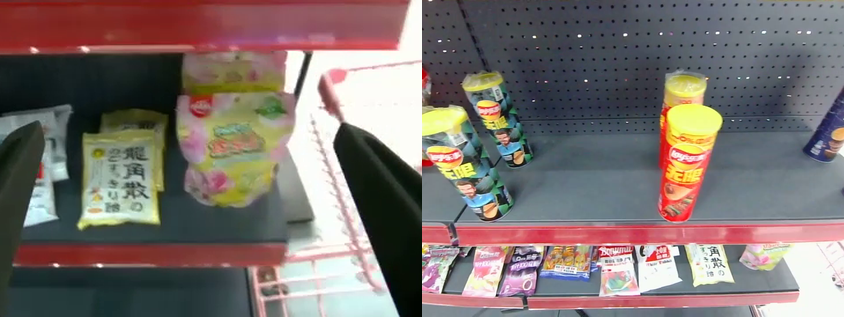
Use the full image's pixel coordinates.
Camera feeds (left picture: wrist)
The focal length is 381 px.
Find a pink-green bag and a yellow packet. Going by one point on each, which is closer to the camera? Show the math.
Pink-green bag: at (235, 129), depth ≈ 54.3 cm
Yellow packet: at (125, 176), depth ≈ 64.6 cm
Comparison: 54.3 < 64.6
Closer: pink-green bag
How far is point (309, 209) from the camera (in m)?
1.212
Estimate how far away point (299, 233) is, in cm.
116.7
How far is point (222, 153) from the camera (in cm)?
56.0
